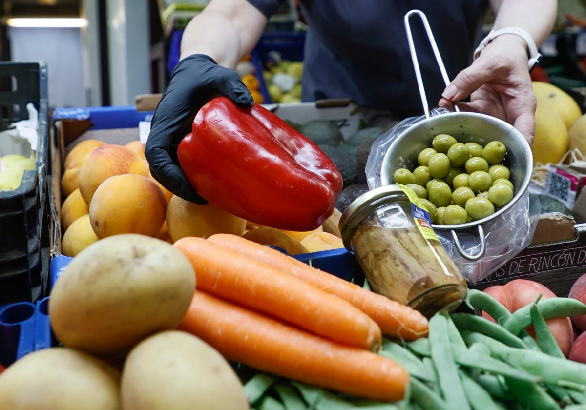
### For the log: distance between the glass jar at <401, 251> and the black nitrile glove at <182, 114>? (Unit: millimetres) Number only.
240

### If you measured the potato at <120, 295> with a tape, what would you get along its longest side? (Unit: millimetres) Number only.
98

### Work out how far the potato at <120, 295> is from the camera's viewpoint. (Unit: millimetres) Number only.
479

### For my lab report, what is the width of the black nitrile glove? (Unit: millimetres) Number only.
82

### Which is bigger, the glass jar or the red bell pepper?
red bell pepper

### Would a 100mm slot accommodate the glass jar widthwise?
Yes

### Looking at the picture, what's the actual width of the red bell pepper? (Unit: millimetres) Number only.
90

